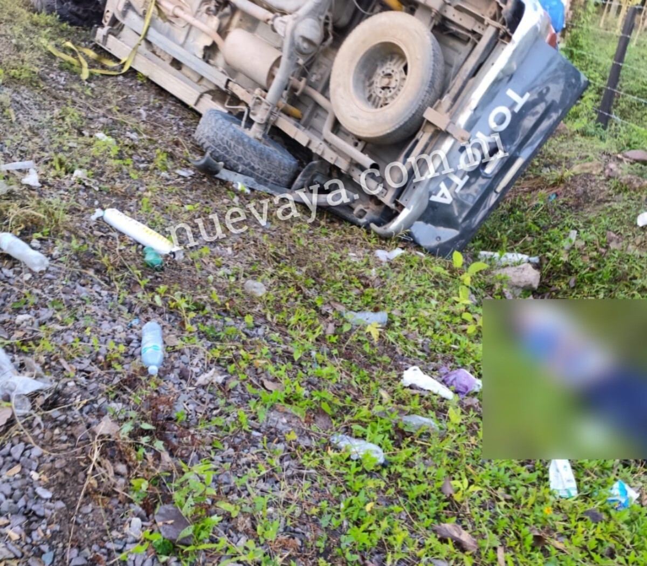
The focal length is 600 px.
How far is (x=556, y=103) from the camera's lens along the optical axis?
414 cm

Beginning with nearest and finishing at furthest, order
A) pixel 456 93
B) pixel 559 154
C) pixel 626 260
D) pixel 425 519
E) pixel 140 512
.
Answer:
pixel 140 512
pixel 425 519
pixel 456 93
pixel 626 260
pixel 559 154

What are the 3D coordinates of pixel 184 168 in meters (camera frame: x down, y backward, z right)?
(-0.84, -4.41, -1.02)

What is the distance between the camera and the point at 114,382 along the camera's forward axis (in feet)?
7.89

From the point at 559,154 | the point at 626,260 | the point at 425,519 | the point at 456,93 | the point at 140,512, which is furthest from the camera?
the point at 559,154

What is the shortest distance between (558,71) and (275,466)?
3307 mm

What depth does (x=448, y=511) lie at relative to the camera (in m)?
2.49

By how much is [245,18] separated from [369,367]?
3.36 m

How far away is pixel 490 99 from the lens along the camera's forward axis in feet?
13.5

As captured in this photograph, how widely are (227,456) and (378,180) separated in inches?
108

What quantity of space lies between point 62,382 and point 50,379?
0.15 feet

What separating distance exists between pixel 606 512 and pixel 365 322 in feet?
5.02

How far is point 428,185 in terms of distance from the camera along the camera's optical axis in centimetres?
428

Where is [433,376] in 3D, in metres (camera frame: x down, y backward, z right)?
(0.51, -3.27, 0.60)

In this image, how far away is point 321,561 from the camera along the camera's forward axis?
82.9 inches

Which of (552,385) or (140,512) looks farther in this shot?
(140,512)

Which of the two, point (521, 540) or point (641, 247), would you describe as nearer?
point (521, 540)

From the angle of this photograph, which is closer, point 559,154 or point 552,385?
point 552,385

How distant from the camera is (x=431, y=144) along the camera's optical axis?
4.25 metres

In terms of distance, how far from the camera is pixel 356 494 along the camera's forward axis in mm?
2412

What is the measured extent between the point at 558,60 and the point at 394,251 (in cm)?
171

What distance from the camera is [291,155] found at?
4746mm

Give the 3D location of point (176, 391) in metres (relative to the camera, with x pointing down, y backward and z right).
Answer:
(0.46, -2.52, -0.62)
